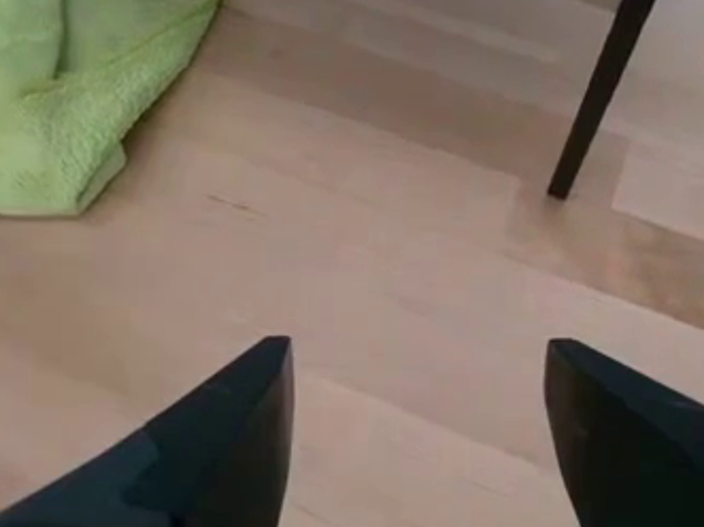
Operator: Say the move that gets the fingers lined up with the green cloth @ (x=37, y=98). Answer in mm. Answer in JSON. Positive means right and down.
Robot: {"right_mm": -190, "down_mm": -1}
